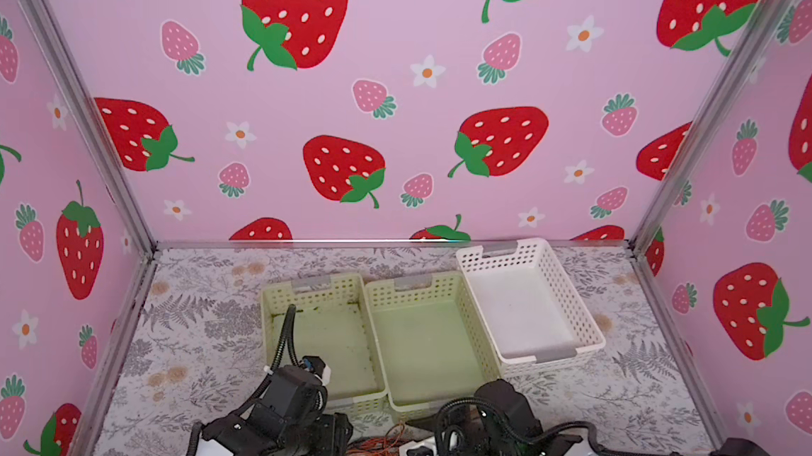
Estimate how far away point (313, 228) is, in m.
1.247
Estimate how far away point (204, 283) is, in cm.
116.4
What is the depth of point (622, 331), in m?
1.079
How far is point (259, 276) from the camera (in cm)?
117.9
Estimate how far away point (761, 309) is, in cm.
89.4
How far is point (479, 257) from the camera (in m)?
1.135
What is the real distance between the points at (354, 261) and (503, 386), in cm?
58.1
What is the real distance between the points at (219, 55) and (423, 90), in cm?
37.8
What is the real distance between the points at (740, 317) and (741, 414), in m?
0.177
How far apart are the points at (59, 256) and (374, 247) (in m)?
0.648
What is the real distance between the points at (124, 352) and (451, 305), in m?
0.688
